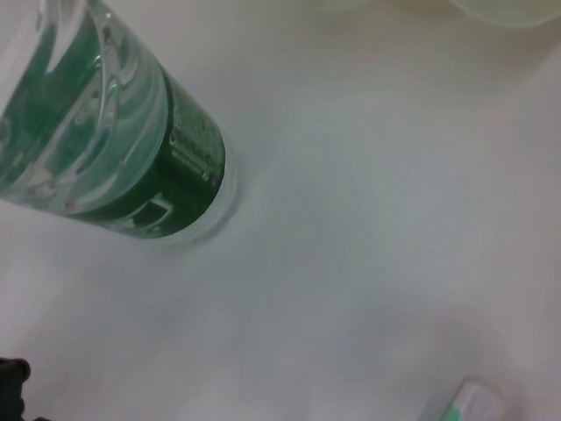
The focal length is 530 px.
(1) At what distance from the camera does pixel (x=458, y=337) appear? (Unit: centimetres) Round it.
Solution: 20 cm
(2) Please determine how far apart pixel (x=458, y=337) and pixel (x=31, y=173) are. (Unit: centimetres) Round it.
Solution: 16 cm
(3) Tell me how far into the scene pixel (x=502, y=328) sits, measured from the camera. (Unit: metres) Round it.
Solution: 0.20 m
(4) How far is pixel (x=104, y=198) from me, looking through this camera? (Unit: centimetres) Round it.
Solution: 15 cm
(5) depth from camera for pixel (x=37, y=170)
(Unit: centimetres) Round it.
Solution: 13 cm
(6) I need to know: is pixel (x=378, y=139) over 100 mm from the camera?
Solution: yes
